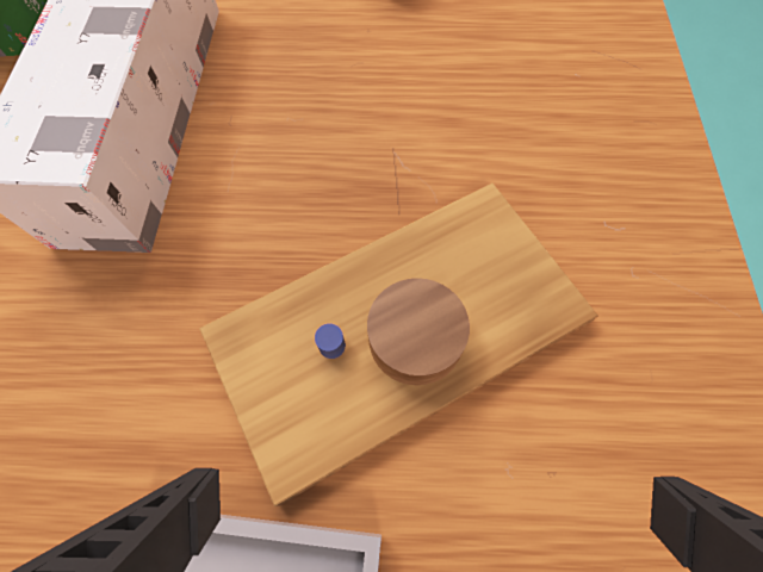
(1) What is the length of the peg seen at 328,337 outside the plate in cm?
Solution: 1.1
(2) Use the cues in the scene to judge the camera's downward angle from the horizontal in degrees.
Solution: 66
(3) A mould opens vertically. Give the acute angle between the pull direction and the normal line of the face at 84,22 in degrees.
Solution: 0
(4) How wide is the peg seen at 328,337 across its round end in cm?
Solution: 1.1
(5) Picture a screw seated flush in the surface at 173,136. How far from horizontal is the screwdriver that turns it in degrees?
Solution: 0
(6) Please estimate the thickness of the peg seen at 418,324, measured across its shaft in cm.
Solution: 3.8
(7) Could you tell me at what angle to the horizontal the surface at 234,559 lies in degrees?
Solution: 0
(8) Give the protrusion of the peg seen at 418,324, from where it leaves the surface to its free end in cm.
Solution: 1.7
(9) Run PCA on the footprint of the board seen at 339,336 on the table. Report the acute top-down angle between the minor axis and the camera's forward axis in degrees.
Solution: 29
